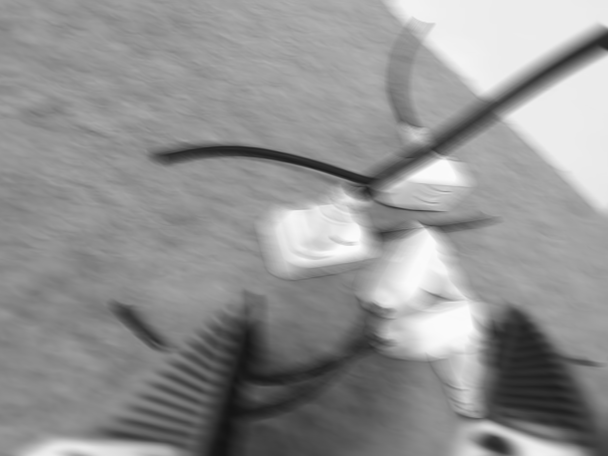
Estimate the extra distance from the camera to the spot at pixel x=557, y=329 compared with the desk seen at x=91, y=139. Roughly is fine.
~11 cm
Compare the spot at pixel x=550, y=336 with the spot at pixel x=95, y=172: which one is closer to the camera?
the spot at pixel x=95, y=172
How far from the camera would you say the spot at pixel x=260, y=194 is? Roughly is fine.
~23 cm
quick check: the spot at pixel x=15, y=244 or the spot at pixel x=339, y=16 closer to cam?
the spot at pixel x=15, y=244
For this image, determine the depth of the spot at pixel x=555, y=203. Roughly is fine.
~39 cm
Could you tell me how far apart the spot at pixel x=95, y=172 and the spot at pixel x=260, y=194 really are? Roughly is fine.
~8 cm
